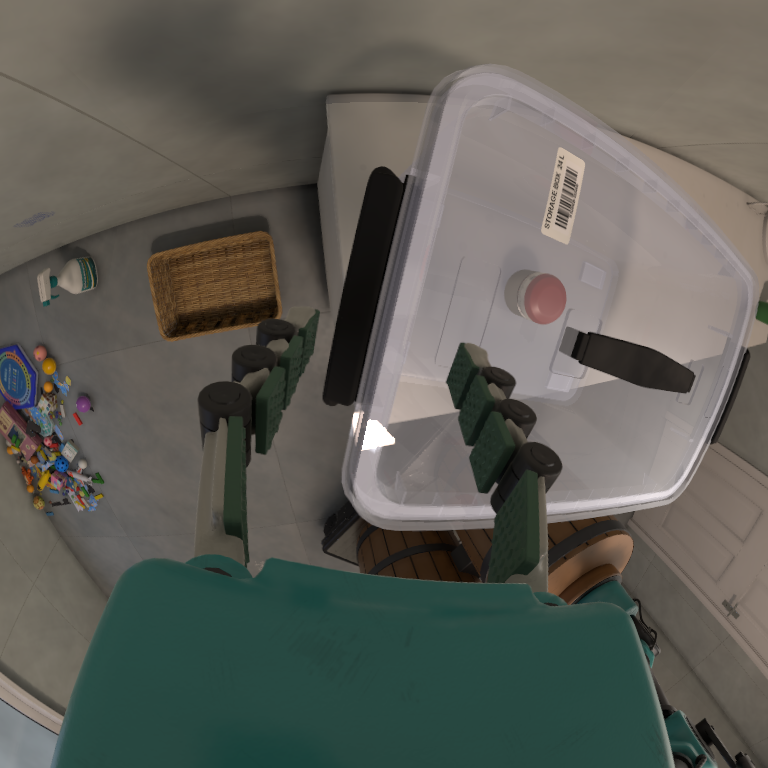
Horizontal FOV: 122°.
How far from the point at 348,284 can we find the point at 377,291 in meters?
0.014

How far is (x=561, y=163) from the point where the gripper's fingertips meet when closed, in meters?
0.155

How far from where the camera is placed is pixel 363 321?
0.166 m

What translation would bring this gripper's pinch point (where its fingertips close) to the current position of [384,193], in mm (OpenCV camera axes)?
(0, -78, -2)

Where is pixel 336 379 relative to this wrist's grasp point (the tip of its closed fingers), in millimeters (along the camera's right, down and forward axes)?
(-24, 6, 29)

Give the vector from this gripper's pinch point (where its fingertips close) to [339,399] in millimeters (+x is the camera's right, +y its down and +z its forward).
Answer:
(-23, 16, 31)

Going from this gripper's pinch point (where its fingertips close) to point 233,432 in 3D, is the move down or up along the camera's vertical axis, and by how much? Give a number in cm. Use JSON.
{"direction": "down", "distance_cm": 2.0}

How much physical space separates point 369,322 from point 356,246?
1.44 inches

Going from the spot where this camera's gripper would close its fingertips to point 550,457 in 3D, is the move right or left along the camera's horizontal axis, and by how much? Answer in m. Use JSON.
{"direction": "right", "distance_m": 0.049}

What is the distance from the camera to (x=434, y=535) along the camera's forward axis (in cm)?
106.6

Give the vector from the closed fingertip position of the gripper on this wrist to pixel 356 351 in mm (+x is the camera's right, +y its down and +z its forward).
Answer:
(-14, -7, 22)

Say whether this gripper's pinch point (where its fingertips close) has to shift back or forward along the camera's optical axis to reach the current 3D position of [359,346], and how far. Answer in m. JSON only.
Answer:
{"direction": "forward", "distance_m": 0.021}

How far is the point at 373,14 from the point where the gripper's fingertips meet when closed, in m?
0.261

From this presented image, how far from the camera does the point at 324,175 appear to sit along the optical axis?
23.76 inches

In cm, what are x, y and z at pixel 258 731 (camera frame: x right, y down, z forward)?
(-1.3, 3.5, 2.2)

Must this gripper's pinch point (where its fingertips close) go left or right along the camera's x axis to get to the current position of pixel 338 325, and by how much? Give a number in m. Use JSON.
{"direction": "left", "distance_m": 0.023}

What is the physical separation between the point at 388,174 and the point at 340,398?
111 millimetres

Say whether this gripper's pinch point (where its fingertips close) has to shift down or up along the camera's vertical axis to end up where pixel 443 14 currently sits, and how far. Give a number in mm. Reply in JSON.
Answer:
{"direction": "up", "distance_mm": 265}

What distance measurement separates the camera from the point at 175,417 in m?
1.070

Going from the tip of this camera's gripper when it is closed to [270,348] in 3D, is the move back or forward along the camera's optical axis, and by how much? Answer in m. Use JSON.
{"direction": "back", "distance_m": 0.031}
